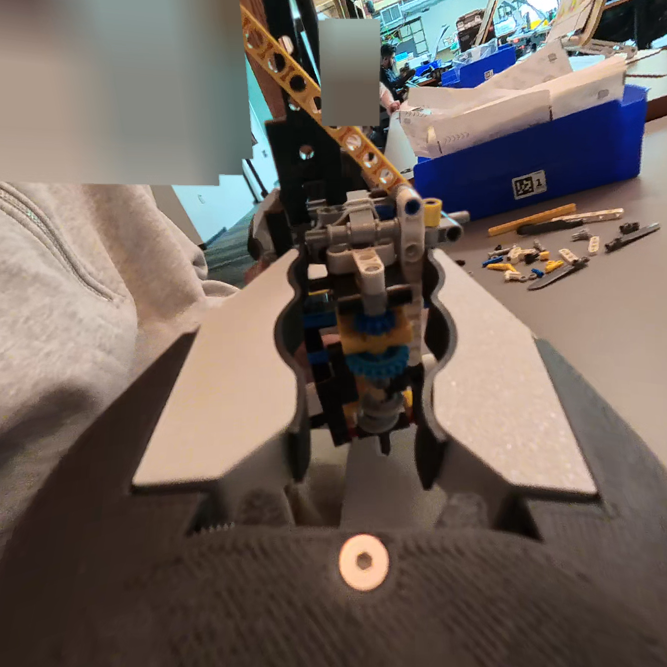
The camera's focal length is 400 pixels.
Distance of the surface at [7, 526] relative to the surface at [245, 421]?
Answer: 174 millimeters
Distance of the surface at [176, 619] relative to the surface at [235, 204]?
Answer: 5198 millimeters
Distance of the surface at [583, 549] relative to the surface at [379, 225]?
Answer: 99 millimeters
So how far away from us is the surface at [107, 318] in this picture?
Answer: 237 millimeters
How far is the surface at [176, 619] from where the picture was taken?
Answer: 51 millimeters
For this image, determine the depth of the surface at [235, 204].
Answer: 4846 millimeters
